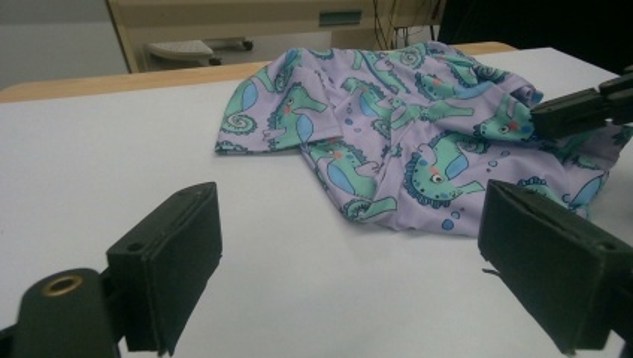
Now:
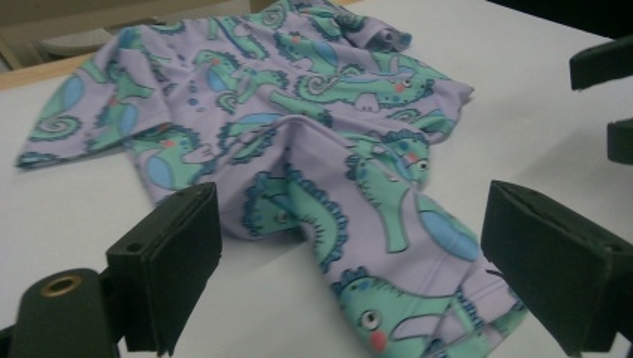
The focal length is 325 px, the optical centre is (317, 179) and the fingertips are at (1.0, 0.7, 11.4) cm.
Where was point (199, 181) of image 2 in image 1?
[376, 193]
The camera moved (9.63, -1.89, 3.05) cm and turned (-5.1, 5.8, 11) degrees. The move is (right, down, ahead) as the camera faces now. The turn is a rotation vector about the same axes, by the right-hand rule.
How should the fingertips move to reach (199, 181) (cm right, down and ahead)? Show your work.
In image 1: (376, 193)
Lens distortion: small
Corrected for the turn = (376, 193) rotated by (5.1, -5.8, -11) degrees = (342, 156)
Parallax in x = 342 - 199 = 143 px
Pixels from centre = 342 - 317 = 25 px
Depth = (focal length * move right - pixels from centre * move ahead) / parallax = (325 * 9.63 - 25 * 3.05) / 143 = (3129.75 - 76.25) / 143 = 3053.5 / 143 = 21.4 cm
Right of the camera = (x - centre x) * depth / focal length = (199 - 317) * 21.4 / 325 = -7.8 cm
Down from the camera = (y - centre y) * depth / focal length = (181 - 179) * 21.4 / 325 = 0.1 cm
Offset = (right, down, depth) - fingertips = (-7.8, 0.1, 21.4) - (1.0, 0.7, 11.4) = (-8.8, -0.6, 10.0) cm
Would the fingertips close on that exact spot? no
